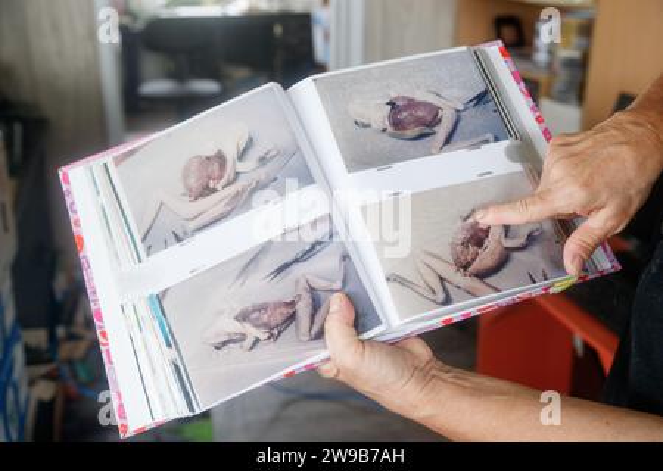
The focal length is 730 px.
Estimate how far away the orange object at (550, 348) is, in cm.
167.0
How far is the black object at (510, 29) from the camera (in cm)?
212.1
